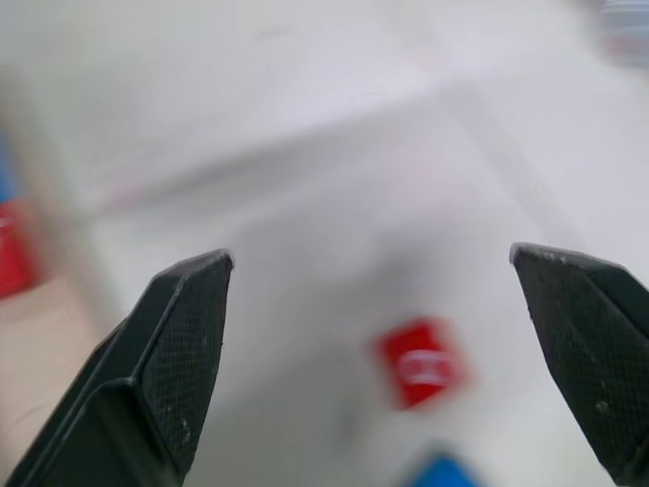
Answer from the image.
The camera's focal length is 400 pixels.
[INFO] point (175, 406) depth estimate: 7 cm.
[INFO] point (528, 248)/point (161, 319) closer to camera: Point (161, 319).
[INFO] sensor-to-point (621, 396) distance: 7 cm.
